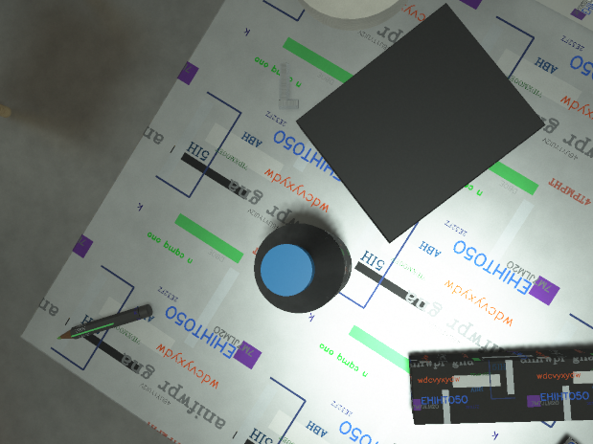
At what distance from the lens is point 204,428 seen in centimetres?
49.0

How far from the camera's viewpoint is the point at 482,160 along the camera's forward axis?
1.443 ft

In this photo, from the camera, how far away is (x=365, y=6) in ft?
1.53

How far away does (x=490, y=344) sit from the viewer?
459 millimetres

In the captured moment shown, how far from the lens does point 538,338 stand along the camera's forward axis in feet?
1.49

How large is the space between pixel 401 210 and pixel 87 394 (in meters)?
1.21

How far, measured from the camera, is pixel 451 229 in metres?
0.47

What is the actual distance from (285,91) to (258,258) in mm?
177

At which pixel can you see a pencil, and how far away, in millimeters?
(108,322), 497 millimeters

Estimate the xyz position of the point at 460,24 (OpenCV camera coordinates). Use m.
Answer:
(0.128, -0.155, 0.448)

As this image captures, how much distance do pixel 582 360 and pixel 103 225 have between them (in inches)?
16.05

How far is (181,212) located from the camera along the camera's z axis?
1.653 feet

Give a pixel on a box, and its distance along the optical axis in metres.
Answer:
[536,386], 0.418 metres

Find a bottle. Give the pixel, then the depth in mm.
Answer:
(300, 268), 328 mm

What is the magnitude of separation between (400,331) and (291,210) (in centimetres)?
13.7

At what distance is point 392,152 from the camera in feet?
1.48

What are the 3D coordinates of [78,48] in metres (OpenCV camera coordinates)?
(-0.539, -0.429, 1.464)
